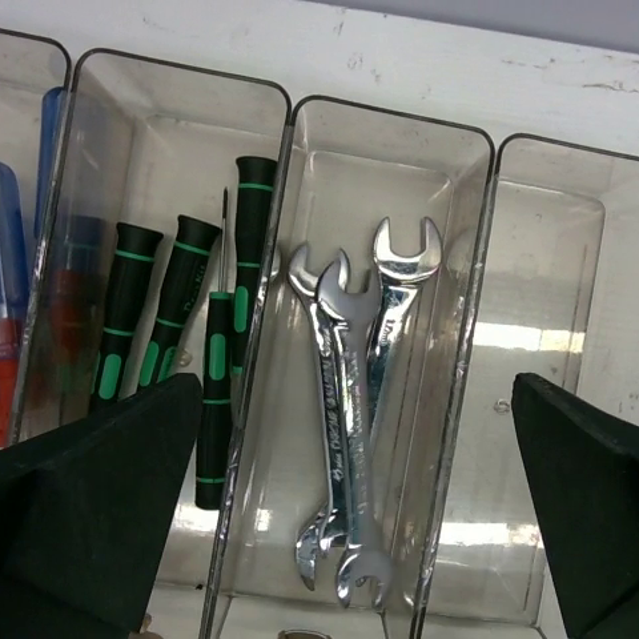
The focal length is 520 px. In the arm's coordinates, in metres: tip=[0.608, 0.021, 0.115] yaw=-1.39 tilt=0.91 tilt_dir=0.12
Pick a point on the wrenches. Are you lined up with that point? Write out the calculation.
Wrenches: at (352, 400)
Going straight down, the gripper lands at: (348, 367)
Gap right in the picture ≈ 0.001 m
Gap up in the picture ≈ -0.015 m
Picture right, in the arm's axes = (cos(yaw), sin(yaw)) = (cos(-1.39), sin(-1.39)) = (0.180, -0.984)
Picture up, in the arm's axes = (-sin(yaw), cos(yaw)) = (0.984, 0.180)
Move = gap right × picture right + gap up × picture up = 0.001 × (0.180, -0.984) + (-0.015) × (0.984, 0.180) = (-0.015, -0.004) m
Target = tip + move = (0.608, 0.021) + (-0.015, -0.004) = (0.593, 0.017) m
Distance to move = √((-0.015)² + (-0.004)²) = 0.016 m
Lined up (within 0.02 m)? 0.016 < 0.02, so yes
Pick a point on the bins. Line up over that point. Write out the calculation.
Bins: at (545, 333)
Going straight down, the gripper lands at: (348, 367)
Gap right in the picture ≈ 0.097 m
Gap up in the picture ≈ 0.015 m
Picture right, in the arm's axes = (cos(yaw), sin(yaw)) = (cos(-1.39), sin(-1.39)) = (0.180, -0.984)
Picture up, in the arm's axes = (-sin(yaw), cos(yaw)) = (0.984, 0.180)
Move = gap right × picture right + gap up × picture up = 0.097 × (0.180, -0.984) + 0.015 × (0.984, 0.180) = (0.032, -0.093) m
Target = tip + move = (0.608, 0.021) + (0.032, -0.093) = (0.640, -0.072) m
Distance to move = √(0.032² + (-0.093)²) = 0.098 m
Lined up to begin with (within 0.02 m)? 0.098 ≥ 0.02, so no
